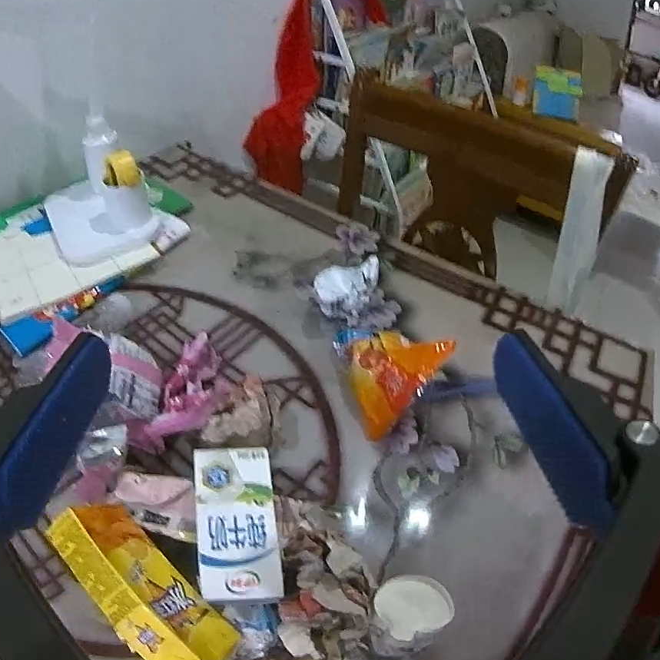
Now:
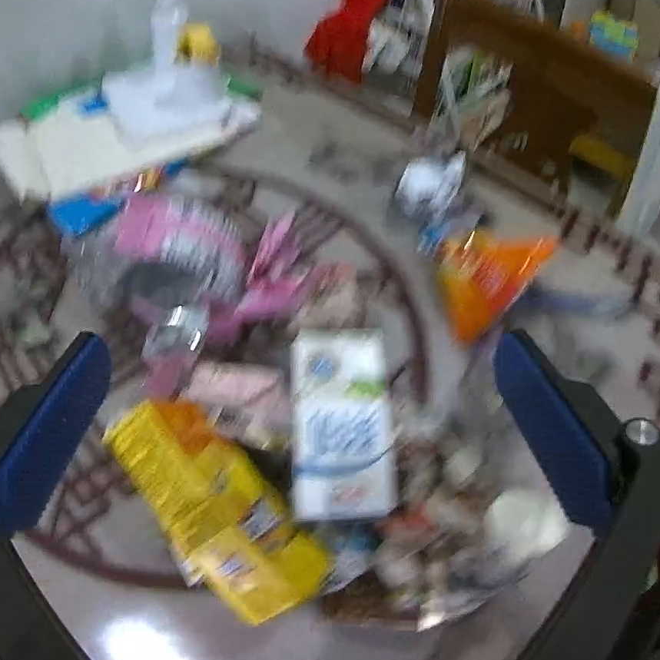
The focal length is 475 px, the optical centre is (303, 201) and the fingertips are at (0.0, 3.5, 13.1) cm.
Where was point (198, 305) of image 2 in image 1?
[118, 422]
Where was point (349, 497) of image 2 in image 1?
[242, 585]
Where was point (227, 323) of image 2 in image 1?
[147, 436]
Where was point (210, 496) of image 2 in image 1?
[128, 581]
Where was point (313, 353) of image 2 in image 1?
[209, 467]
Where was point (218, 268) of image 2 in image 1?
[134, 390]
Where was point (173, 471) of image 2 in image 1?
[97, 560]
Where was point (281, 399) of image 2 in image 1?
[193, 501]
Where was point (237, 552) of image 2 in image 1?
[151, 625]
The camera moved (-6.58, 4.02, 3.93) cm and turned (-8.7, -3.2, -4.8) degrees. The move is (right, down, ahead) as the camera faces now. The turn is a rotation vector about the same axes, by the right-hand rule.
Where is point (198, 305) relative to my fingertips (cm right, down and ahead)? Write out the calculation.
Match in image 1: (118, 422)
Lens distortion: too large to triangulate
Estimated depth ≈ 31.4 cm
Right of the camera ≈ -7.2 cm
Down from the camera ≈ 7.1 cm
From the fingertips = (right, down, depth) − fingertips = (-7.2, 7.1, 31.4) − (0.0, 3.5, 13.1) = (-7.2, 3.6, 18.3) cm
Between the fingers? no
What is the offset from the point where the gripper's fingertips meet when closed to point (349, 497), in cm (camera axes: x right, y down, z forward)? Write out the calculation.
Match in image 1: (242, 585)
Lens distortion: too large to triangulate
Estimated depth ≈ 21.4 cm
Right of the camera ≈ 2.4 cm
Down from the camera ≈ 15.6 cm
From the fingertips = (right, down, depth) − fingertips = (2.4, 15.6, 21.4) − (0.0, 3.5, 13.1) = (2.4, 12.1, 8.3) cm
Between the fingers? no
